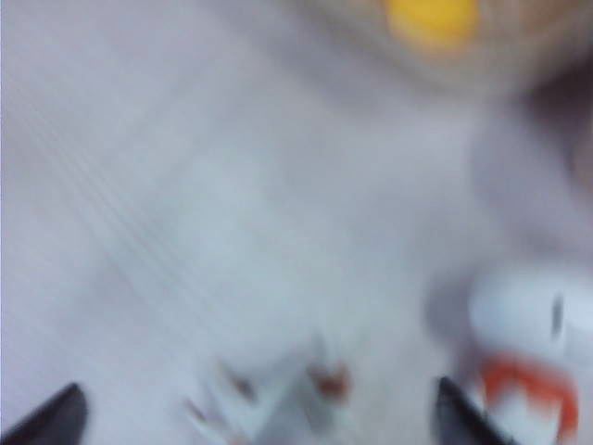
Operator: Seen from the camera, which is farther off, the spot at pixel x=54, y=34 or the spot at pixel x=29, y=201?
Robot: the spot at pixel x=54, y=34
Operator: Report the depth value at the spot at pixel x=251, y=120.
Robot: 200 mm
Operator: Is the spot at pixel x=345, y=32 or the spot at pixel x=89, y=347 the nearer one?
Robot: the spot at pixel x=89, y=347
